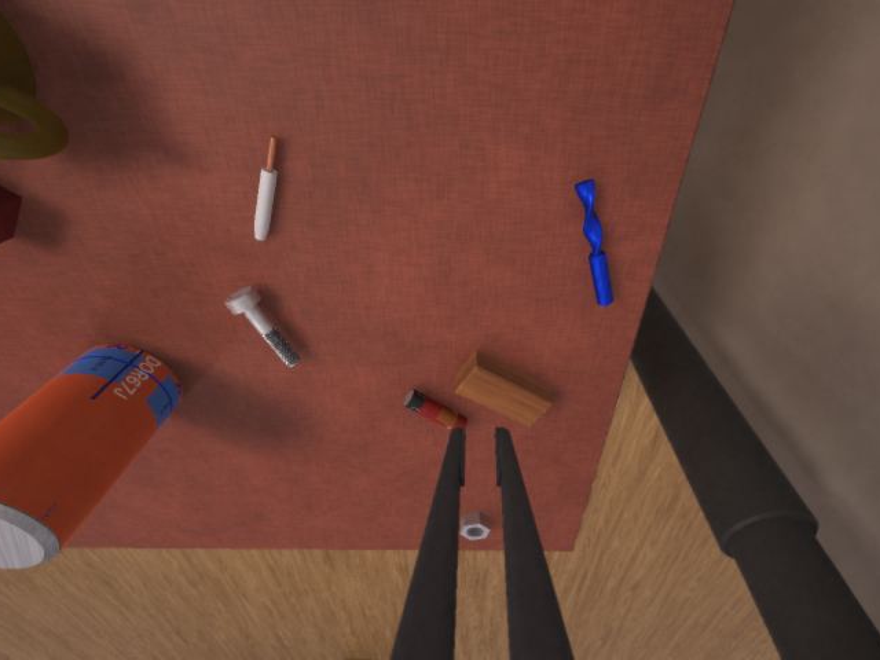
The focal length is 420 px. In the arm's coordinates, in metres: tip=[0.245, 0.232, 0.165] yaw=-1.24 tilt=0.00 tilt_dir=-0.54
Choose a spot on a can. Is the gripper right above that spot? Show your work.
Can: at (46, 462)
Spot straight below the gripper: (478, 255)
Gap right in the image ≈ -0.225 m
Gap up in the image ≈ -0.071 m
Image right, in the arm's axes = (cos(yaw), sin(yaw)) = (cos(-1.24), sin(-1.24)) = (0.325, -0.946)
Image up, in the arm's axes = (-sin(yaw), cos(yaw)) = (0.946, 0.325)
Move = gap right × image right + gap up × image up = -0.225 × (0.325, -0.946) + (-0.071) × (0.946, 0.325) = (-0.140, 0.190) m
Goal = tip + move = (0.245, 0.232) + (-0.140, 0.190) = (0.105, 0.422) m
Length of the move = √((-0.140)² + 0.190²) = 0.236 m
Lined up (within 0.02 m)? 0.236 ≥ 0.02, so no
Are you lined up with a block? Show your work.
Block: at (502, 389)
Spot straight below the gripper: (478, 255)
Gap right in the image ≈ 0.016 m
Gap up in the image ≈ -0.092 m
Image right, in the arm's axes = (cos(yaw), sin(yaw)) = (cos(-1.24), sin(-1.24)) = (0.325, -0.946)
Image up, in the arm's axes = (-sin(yaw), cos(yaw)) = (0.946, 0.325)
Move = gap right × image right + gap up × image up = 0.016 × (0.325, -0.946) + (-0.092) × (0.946, 0.325) = (-0.082, -0.045) m
Goal = tip + move = (0.245, 0.232) + (-0.082, -0.045) = (0.163, 0.187) m
Length of the move = √((-0.082)² + (-0.045)²) = 0.094 m
Lined up (within 0.02 m)? 0.094 ≥ 0.02, so no
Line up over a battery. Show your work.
Battery: at (435, 410)
Spot straight below the gripper: (478, 255)
Gap right in the image ≈ -0.034 m
Gap up in the image ≈ -0.120 m
Image right, in the arm's axes = (cos(yaw), sin(yaw)) = (cos(-1.24), sin(-1.24)) = (0.325, -0.946)
Image up, in the arm's axes = (-sin(yaw), cos(yaw)) = (0.946, 0.325)
Move = gap right × image right + gap up × image up = -0.034 × (0.325, -0.946) + (-0.120) × (0.946, 0.325) = (-0.125, -0.007) m
Goal = tip + move = (0.245, 0.232) + (-0.125, -0.007) = (0.120, 0.225) m
Length of the move = √((-0.125)² + (-0.007)²) = 0.125 m
Already lined up (within 0.02 m)? 0.125 ≥ 0.02, so no
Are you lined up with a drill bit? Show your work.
Drill bit: at (594, 242)
Spot straight below the gripper: (478, 255)
Gap right in the image ≈ 0.067 m
Gap up in the image ≈ 0.011 m
Image right, in the arm's axes = (cos(yaw), sin(yaw)) = (cos(-1.24), sin(-1.24)) = (0.325, -0.946)
Image up, in the arm's axes = (-sin(yaw), cos(yaw)) = (0.946, 0.325)
Move = gap right × image right + gap up × image up = 0.067 × (0.325, -0.946) + 0.011 × (0.946, 0.325) = (0.032, -0.060) m
Goal = tip + move = (0.245, 0.232) + (0.032, -0.060) = (0.277, 0.172) m
Length of the move = √(0.032² + (-0.060)²) = 0.068 m
Lined up (within 0.02 m)? 0.068 ≥ 0.02, so no
